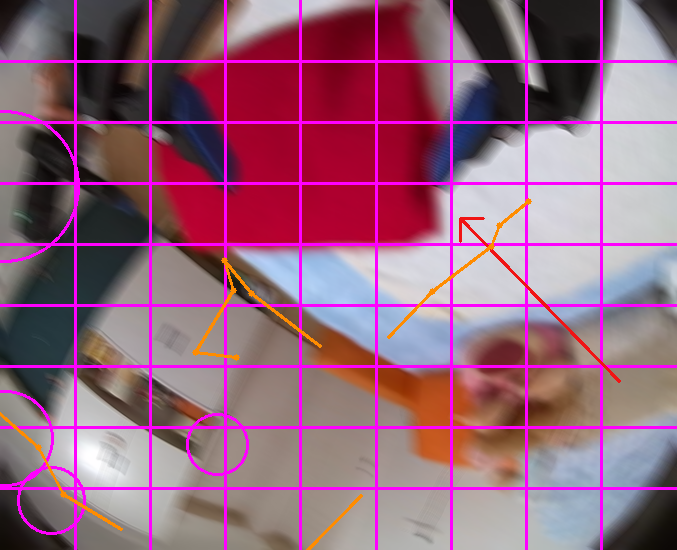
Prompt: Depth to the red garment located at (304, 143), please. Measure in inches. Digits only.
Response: 8.3

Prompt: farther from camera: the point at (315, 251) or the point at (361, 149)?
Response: point at (315, 251)

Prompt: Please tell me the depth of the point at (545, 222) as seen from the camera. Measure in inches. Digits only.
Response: 13.1

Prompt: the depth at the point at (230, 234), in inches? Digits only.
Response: 11.8

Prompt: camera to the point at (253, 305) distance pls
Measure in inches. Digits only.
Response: 72.9

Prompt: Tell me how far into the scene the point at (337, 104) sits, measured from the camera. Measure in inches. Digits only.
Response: 7.4

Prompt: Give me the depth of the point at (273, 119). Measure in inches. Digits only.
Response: 8.0

